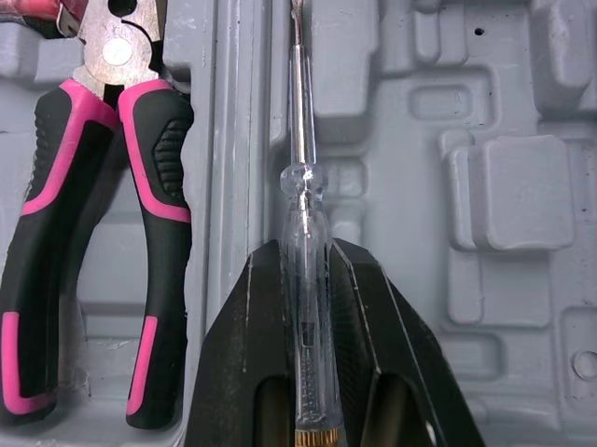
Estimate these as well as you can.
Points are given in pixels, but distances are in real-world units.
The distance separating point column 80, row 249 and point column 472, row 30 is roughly fifteen centimetres.
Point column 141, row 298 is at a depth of twelve centimetres.
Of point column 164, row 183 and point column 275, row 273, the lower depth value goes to point column 275, row 273.
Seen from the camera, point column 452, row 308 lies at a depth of eleven centimetres.
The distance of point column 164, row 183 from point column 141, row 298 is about four centimetres.
